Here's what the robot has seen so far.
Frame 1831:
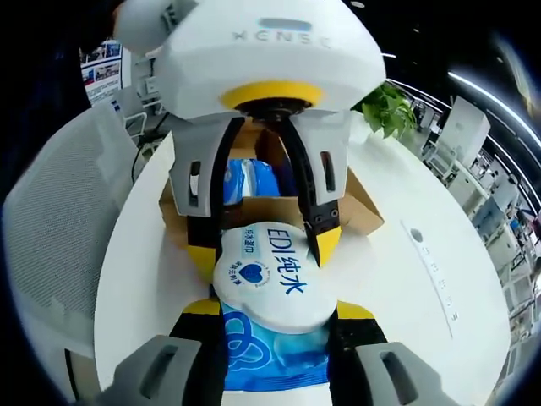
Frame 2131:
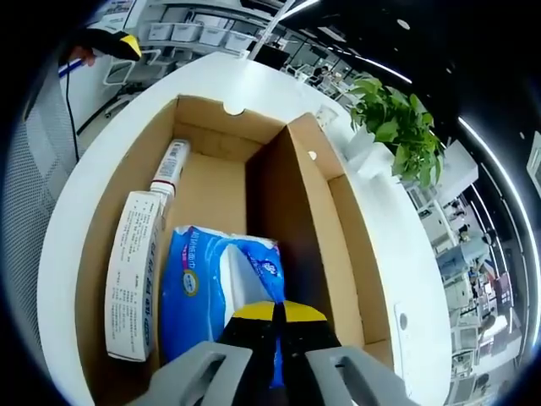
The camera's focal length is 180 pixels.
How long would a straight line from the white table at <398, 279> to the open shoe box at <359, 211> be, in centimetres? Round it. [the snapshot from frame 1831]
They're about 14 cm apart.
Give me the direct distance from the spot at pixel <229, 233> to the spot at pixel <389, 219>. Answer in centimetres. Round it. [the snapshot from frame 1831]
About 34 cm.
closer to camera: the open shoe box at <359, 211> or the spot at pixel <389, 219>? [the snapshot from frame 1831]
The open shoe box at <359, 211> is nearer the lens.
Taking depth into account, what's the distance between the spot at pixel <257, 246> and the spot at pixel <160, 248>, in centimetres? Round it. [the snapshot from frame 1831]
Approximately 17 cm.
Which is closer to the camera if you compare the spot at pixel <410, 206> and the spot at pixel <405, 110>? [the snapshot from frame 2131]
The spot at pixel <405, 110> is closest.
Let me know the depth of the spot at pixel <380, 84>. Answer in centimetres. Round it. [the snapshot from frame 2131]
Its depth is about 34 cm.
